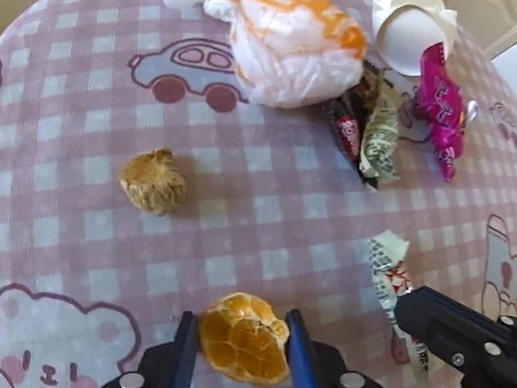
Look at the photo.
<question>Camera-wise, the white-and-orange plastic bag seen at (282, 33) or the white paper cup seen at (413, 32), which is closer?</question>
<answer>white-and-orange plastic bag</answer>
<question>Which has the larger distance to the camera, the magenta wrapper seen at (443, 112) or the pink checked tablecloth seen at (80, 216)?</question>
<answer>magenta wrapper</answer>
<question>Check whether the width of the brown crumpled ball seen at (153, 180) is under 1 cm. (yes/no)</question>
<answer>No</answer>
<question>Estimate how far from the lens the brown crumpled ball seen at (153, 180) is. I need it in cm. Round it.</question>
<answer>11</answer>
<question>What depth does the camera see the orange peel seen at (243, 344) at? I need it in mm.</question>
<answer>115</answer>
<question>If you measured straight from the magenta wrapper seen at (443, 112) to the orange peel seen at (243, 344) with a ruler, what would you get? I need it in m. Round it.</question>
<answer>0.17</answer>
